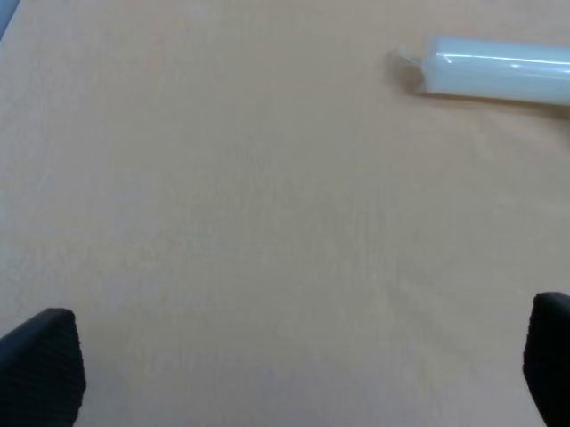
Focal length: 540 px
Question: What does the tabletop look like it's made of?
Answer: Wood or wood laminate

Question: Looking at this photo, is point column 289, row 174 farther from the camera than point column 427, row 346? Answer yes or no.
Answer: yes

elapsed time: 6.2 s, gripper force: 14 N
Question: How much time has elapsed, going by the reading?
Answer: 6.2 s

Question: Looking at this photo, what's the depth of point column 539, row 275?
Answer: Point column 539, row 275 is at a depth of 39.6cm.

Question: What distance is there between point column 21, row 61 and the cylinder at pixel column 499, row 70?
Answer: The distance from point column 21, row 61 to the cylinder at pixel column 499, row 70 is 40.4cm.

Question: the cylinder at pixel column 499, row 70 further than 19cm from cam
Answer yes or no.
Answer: yes

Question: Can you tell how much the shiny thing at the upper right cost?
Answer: No, the photo doesn't show what it cost.

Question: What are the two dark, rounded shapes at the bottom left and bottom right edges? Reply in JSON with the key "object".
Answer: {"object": "gripper fingers"}

